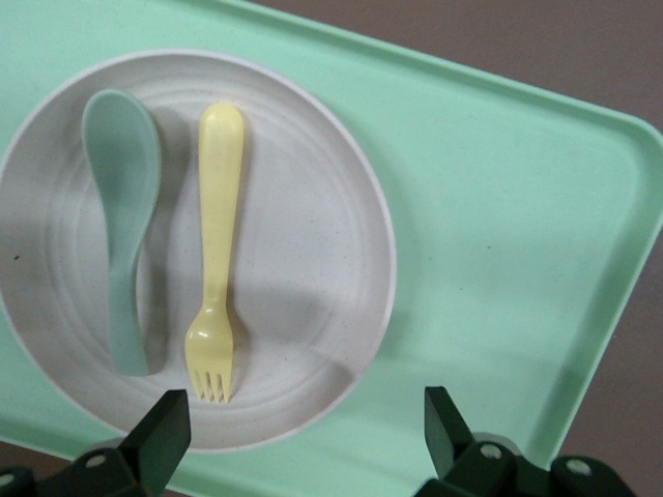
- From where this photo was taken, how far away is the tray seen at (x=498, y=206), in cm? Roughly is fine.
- 20 centimetres from the camera.
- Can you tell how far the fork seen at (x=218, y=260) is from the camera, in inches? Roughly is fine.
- The depth is 8 inches.
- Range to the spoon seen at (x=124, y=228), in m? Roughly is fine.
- 0.20 metres from the camera.
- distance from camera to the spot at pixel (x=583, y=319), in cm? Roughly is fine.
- Estimated at 21 centimetres.
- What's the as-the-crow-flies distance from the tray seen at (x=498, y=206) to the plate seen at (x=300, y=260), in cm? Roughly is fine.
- It's about 10 centimetres.
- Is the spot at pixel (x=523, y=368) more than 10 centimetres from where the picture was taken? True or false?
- True.
